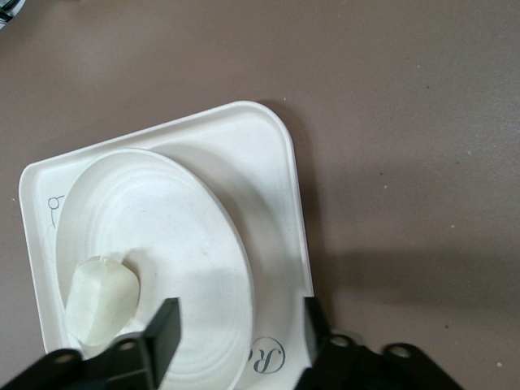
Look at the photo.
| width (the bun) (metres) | 0.052 |
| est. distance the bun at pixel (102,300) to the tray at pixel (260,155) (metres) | 0.159 |
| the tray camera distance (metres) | 0.202 |
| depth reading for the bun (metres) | 0.232 |
